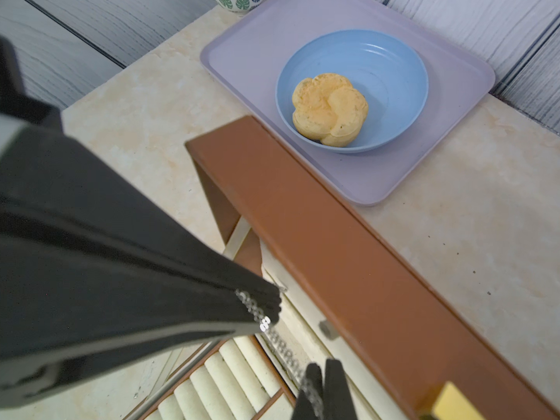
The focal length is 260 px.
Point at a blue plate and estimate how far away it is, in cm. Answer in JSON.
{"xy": [367, 56], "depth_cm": 37.4}
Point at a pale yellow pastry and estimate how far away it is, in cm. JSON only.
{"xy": [331, 106], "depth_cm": 32.2}
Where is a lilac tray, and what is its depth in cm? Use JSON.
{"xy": [315, 7], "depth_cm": 43.5}
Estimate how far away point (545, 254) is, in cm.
26.9
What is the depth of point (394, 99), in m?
0.348
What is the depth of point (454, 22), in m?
0.357
